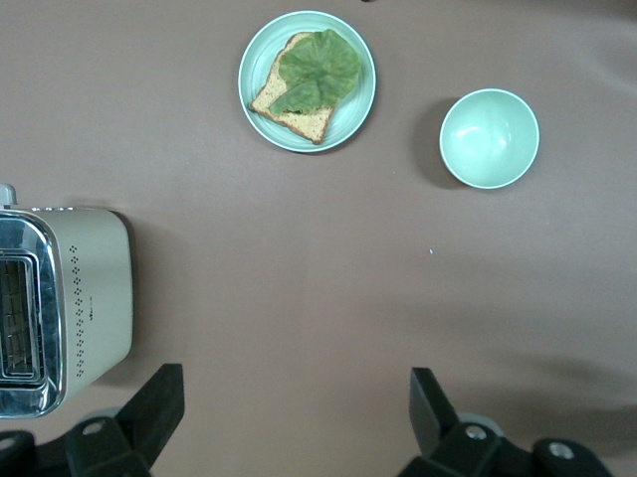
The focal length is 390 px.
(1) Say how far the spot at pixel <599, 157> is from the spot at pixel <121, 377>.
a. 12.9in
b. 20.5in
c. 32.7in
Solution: c. 32.7in
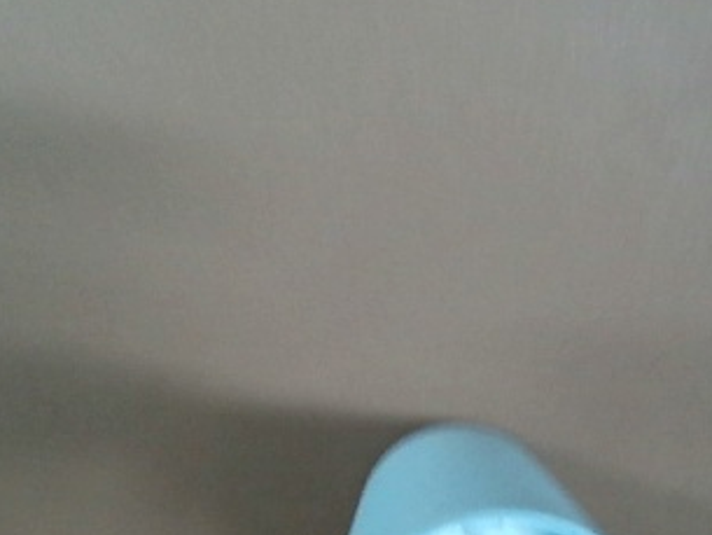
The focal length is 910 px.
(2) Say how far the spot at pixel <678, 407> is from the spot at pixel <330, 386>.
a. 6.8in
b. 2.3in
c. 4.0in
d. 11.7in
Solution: c. 4.0in
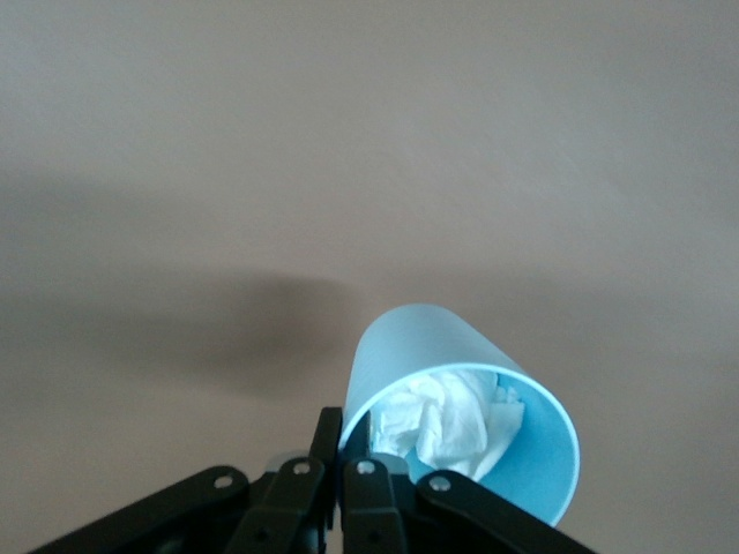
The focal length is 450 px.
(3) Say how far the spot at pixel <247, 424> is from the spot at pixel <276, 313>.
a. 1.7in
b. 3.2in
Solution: b. 3.2in
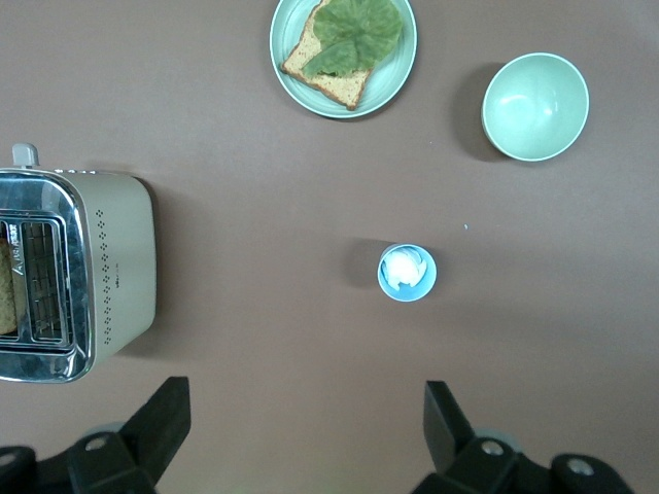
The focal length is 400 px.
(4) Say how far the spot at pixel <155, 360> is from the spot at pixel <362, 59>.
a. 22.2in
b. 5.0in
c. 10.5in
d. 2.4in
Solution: a. 22.2in
